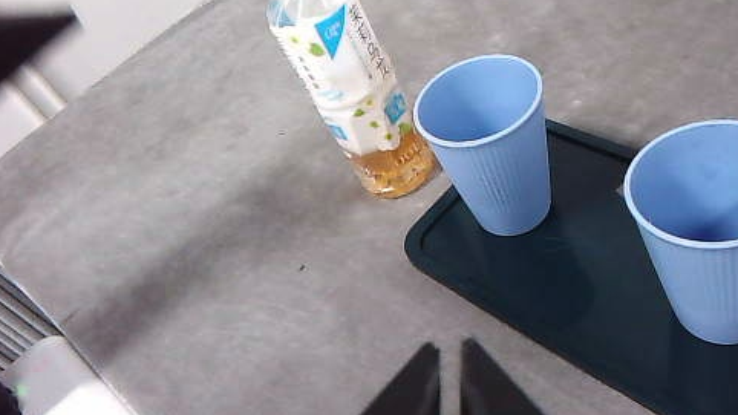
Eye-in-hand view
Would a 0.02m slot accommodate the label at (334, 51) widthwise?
no

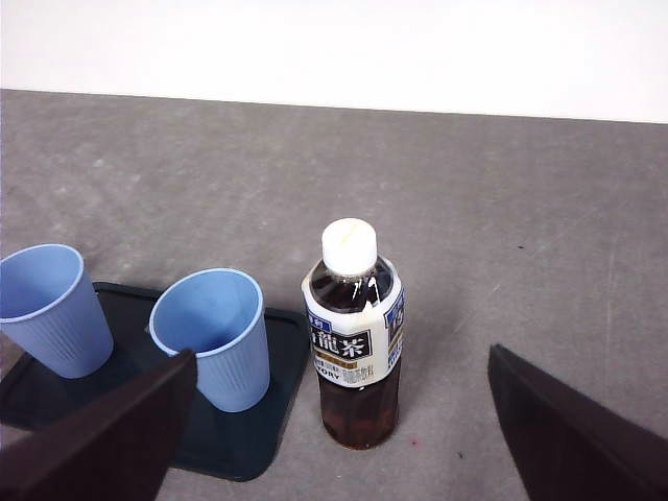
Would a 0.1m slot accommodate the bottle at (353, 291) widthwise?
yes

